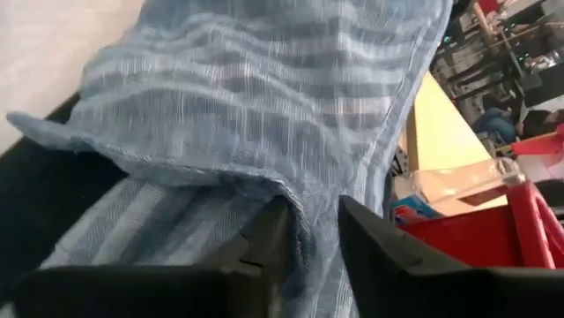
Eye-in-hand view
depth of pixel (259, 152) = 12.9 cm
distance from camera to pixel (63, 294) = 3.4 cm
pixel (500, 183) camera distance = 32.1 cm
pixel (258, 119) z distance from camera = 13.5 cm
pixel (322, 180) range from camera = 13.5 cm
